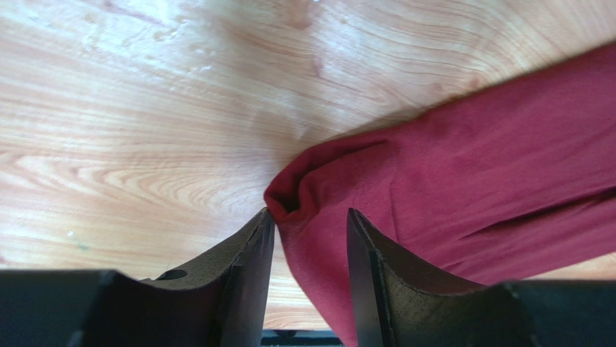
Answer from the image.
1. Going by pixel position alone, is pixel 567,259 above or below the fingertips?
below
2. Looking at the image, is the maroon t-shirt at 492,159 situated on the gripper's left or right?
right
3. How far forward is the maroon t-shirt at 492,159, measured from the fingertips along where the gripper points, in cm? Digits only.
4.7
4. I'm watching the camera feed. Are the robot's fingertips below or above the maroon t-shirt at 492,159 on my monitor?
below
